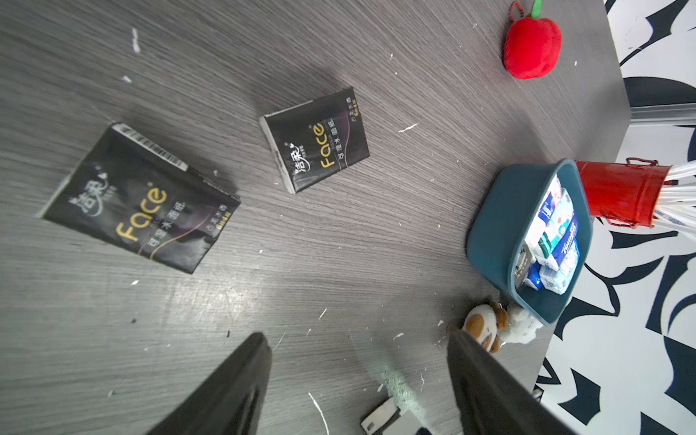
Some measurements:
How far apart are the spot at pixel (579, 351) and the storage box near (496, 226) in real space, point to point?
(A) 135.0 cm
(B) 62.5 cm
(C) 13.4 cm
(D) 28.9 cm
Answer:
(B) 62.5 cm
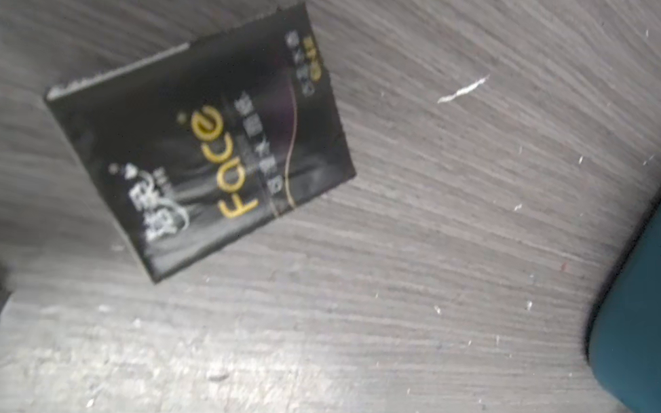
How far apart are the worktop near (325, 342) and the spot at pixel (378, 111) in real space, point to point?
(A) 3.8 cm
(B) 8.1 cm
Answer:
(B) 8.1 cm
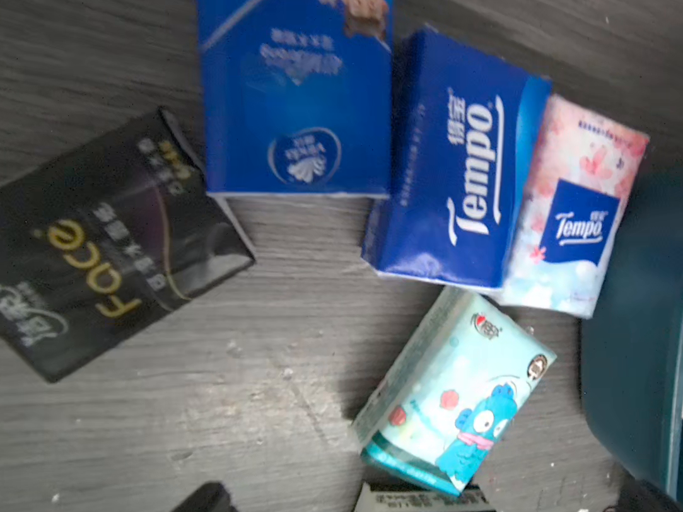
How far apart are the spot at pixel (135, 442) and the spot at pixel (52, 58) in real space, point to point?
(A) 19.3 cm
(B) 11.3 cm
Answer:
(B) 11.3 cm
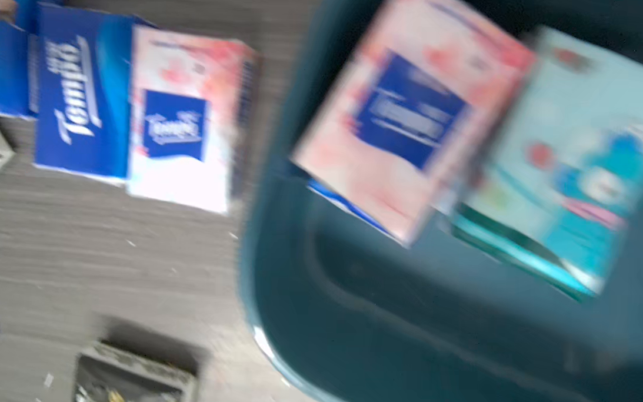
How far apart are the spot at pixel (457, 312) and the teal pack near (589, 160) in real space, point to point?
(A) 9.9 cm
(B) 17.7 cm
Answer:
(A) 9.9 cm
